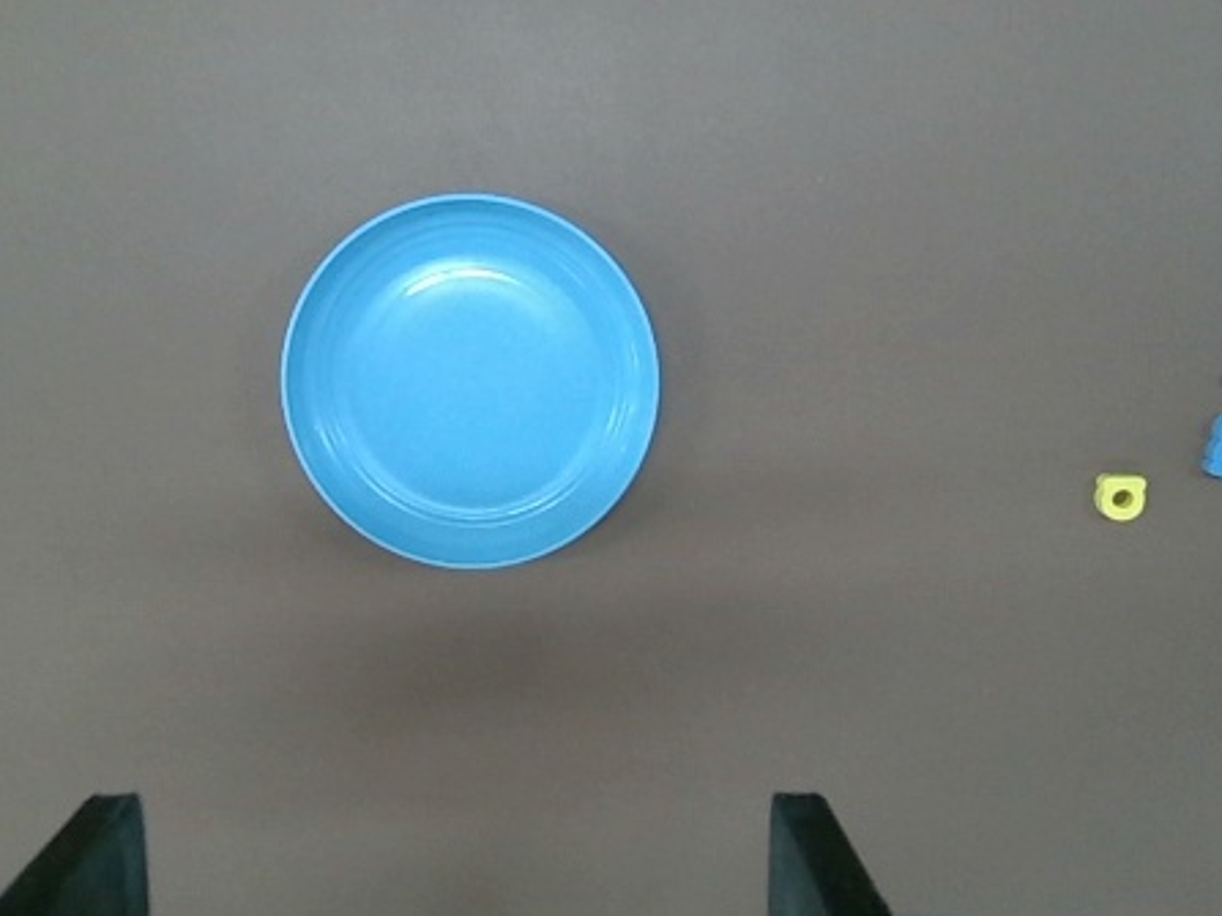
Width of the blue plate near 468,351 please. 19.6 cm.
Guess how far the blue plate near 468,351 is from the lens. 57.0 cm.
